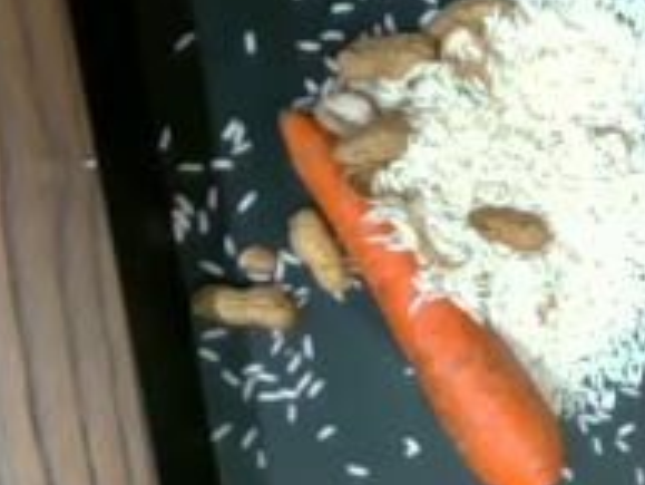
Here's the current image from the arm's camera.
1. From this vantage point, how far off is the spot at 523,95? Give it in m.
about 0.309 meters
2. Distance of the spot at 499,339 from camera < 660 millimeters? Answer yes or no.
yes
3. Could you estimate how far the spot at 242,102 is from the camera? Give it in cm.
about 32.2 centimeters
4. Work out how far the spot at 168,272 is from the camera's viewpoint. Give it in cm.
about 32.5 centimeters
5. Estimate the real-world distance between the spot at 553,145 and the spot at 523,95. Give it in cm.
about 1.6 centimeters
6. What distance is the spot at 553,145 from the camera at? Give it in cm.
about 30.9 centimeters
